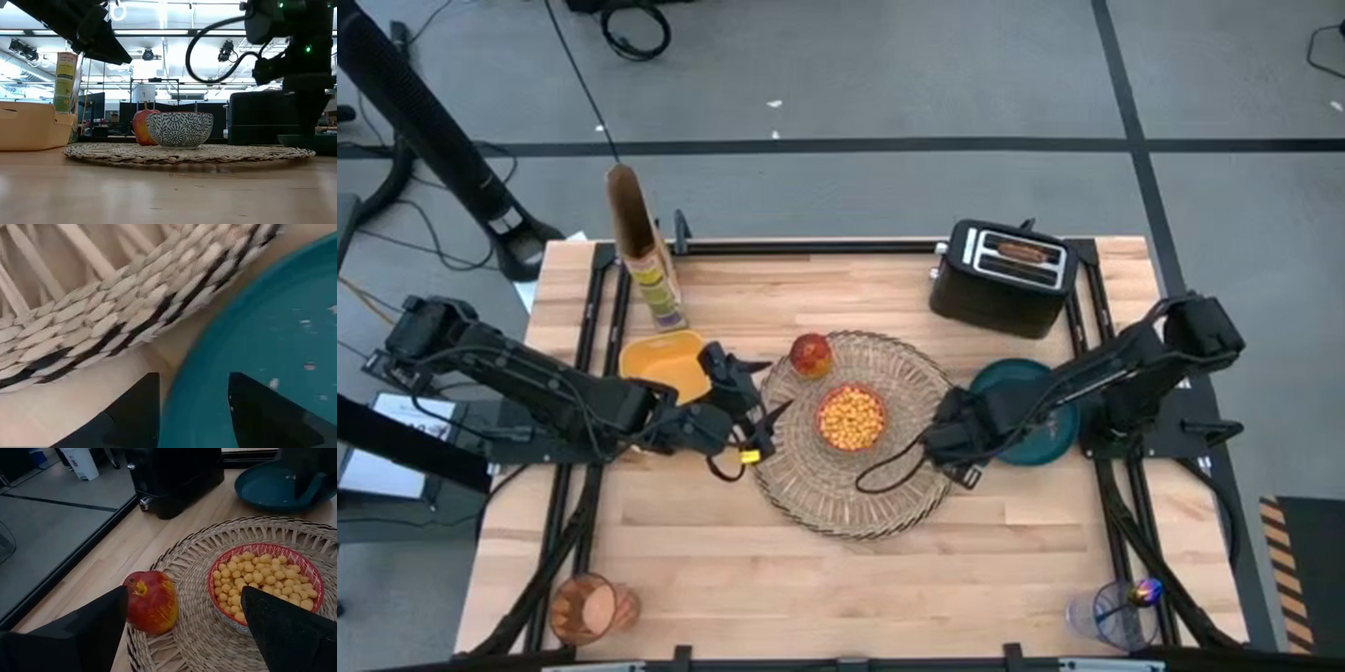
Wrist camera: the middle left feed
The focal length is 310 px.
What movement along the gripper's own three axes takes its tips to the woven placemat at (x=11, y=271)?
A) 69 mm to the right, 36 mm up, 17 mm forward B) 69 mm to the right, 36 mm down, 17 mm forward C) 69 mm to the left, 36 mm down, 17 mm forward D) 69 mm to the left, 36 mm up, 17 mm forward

D) 69 mm to the left, 36 mm up, 17 mm forward

